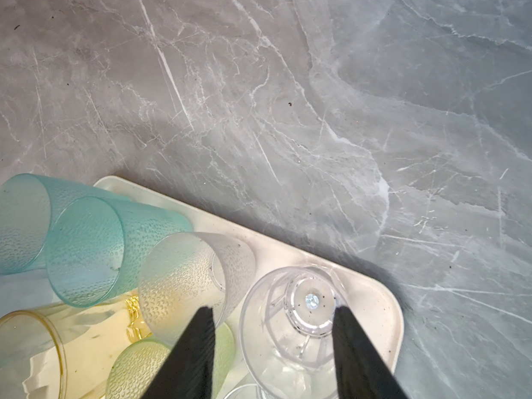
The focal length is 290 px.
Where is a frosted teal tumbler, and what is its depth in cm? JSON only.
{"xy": [103, 235], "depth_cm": 22.4}
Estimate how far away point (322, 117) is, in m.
0.320
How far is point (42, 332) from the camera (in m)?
0.198
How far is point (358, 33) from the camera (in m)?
0.327
